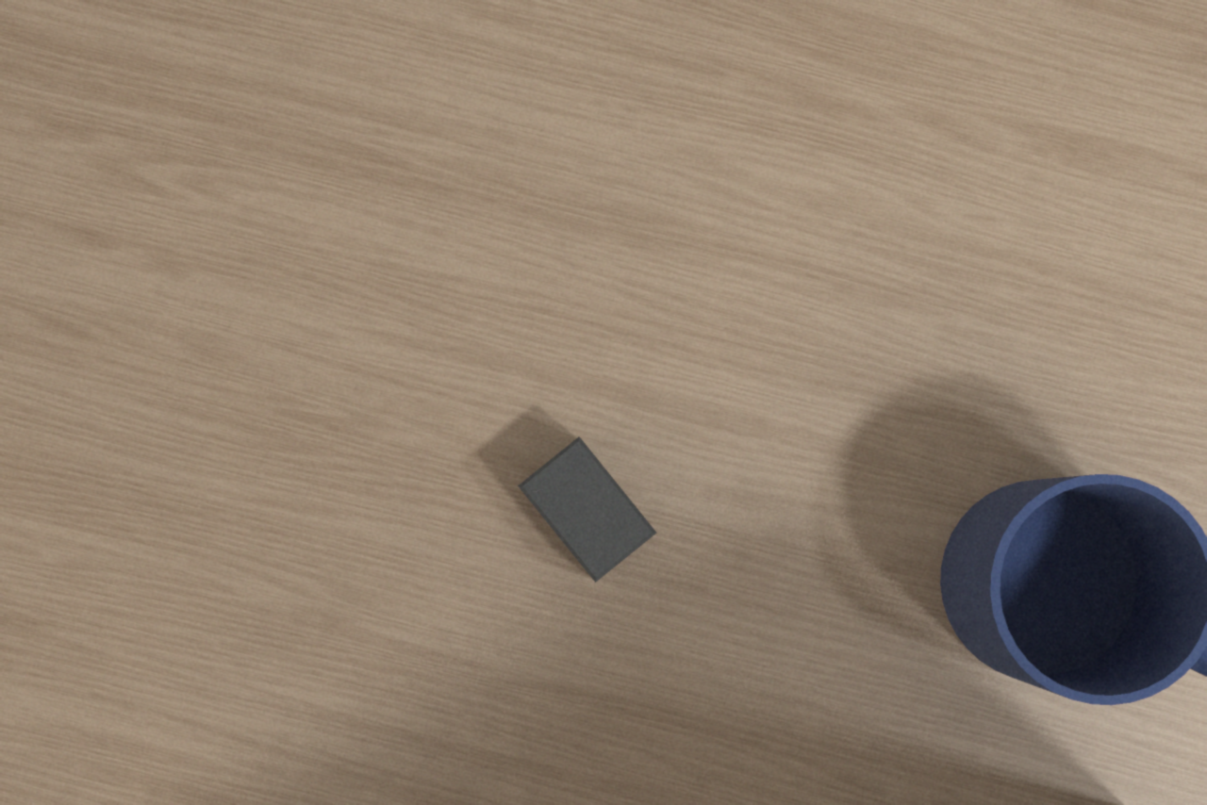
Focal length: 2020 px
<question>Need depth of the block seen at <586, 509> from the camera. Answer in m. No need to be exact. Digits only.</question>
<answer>0.69</answer>
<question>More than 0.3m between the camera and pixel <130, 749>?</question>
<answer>yes</answer>
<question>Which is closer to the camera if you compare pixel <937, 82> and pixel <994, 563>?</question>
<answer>pixel <994, 563></answer>
